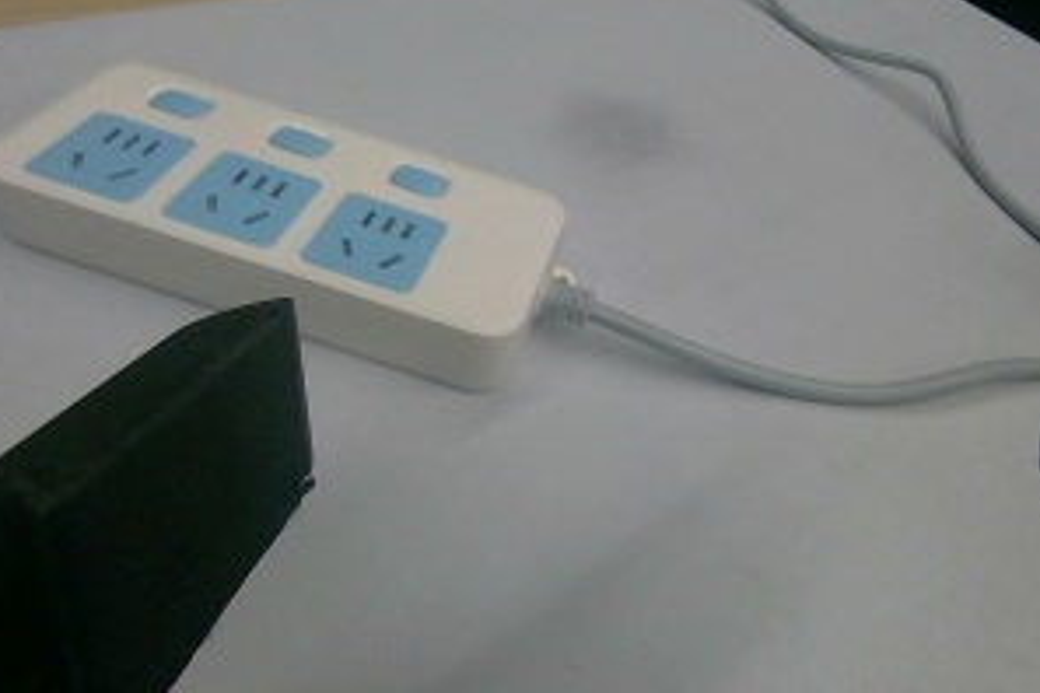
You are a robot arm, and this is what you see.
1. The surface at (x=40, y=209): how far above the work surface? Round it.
It's 1 inch up.
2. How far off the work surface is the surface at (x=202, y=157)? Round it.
It's 1 inch up.
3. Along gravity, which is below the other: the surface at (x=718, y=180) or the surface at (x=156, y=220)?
The surface at (x=718, y=180) is lower.
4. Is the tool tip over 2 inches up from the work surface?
Yes.
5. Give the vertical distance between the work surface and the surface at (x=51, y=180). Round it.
It's 1 inch up.
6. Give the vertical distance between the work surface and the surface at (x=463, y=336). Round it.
It's 1 inch up.
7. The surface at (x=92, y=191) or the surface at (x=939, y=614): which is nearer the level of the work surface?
It's the surface at (x=939, y=614).
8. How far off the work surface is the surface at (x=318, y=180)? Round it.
It's 1 inch up.
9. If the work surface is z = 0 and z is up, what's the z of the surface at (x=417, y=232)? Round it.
Its height is 1 inch.
